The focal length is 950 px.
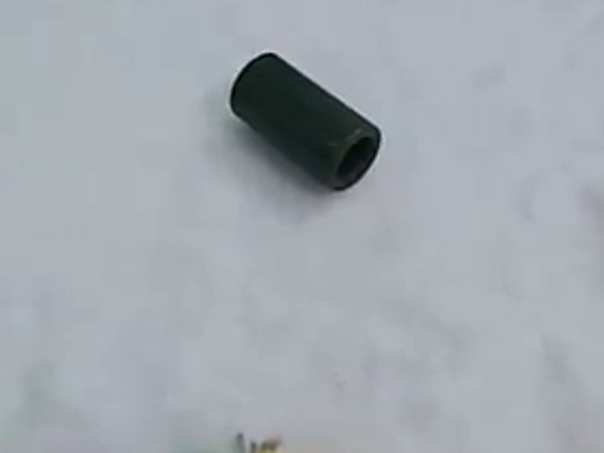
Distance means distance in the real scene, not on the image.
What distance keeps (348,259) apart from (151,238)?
1.85 inches

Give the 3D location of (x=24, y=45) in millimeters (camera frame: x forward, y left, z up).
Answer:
(266, 76, 50)

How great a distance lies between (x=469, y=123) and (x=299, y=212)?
51mm

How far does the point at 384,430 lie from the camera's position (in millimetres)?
196

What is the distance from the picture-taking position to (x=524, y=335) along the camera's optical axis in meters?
0.208

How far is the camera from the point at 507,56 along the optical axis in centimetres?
25.8

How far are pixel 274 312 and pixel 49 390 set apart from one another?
0.051 m

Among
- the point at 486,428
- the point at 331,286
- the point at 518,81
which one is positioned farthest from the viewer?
the point at 518,81

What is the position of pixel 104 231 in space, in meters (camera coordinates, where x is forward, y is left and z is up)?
(0.228, 0.047, -0.001)

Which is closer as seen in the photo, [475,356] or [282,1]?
[475,356]

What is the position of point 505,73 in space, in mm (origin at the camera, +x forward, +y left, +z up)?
(254, -54, 40)

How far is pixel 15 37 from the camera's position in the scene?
0.880 feet

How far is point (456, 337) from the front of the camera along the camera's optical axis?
20.8 cm

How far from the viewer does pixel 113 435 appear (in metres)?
0.197

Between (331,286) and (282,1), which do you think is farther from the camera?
(282,1)

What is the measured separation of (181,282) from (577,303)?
89 mm

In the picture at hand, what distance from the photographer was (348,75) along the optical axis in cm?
25.6

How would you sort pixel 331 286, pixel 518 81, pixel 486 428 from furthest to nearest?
pixel 518 81 → pixel 331 286 → pixel 486 428

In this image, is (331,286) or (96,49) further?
(96,49)

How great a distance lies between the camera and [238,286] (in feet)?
0.715

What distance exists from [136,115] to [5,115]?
0.113ft

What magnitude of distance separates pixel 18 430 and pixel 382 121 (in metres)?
0.116

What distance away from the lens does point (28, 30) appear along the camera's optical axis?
0.270 m
